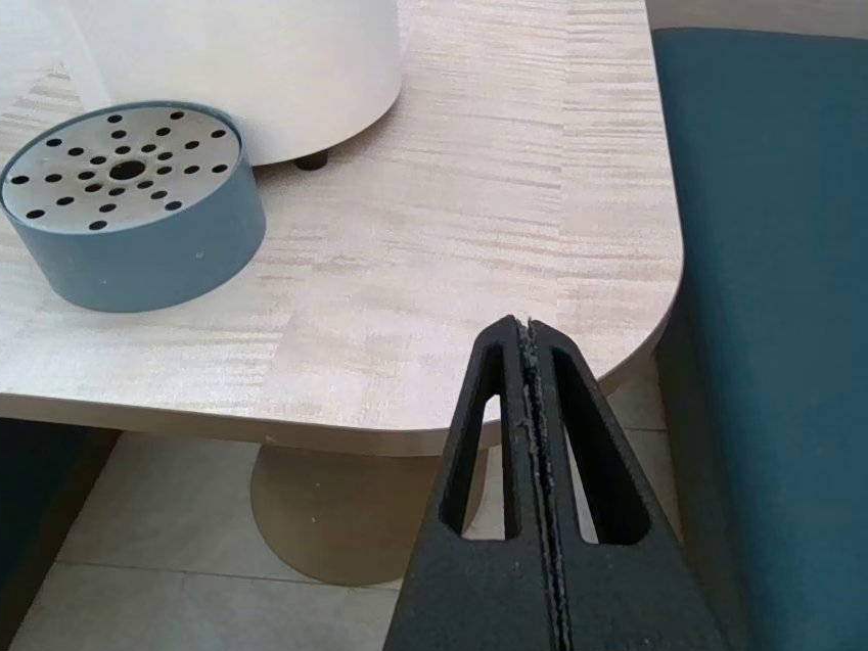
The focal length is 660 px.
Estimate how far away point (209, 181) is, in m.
0.32
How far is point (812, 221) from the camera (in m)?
0.79
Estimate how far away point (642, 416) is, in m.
1.12
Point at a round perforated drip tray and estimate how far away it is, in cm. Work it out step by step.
Position in the image: (134, 161)
Edges: (1, 191), (240, 146)
Size in pixels = sqrt((240 - 1)**2 + (191 - 146)**2) = 243 px
Real size ~ 11.3 cm
Distance from the camera = focal length * real size / size in pixels = 660 * 11.3 / 243 = 30.7 cm
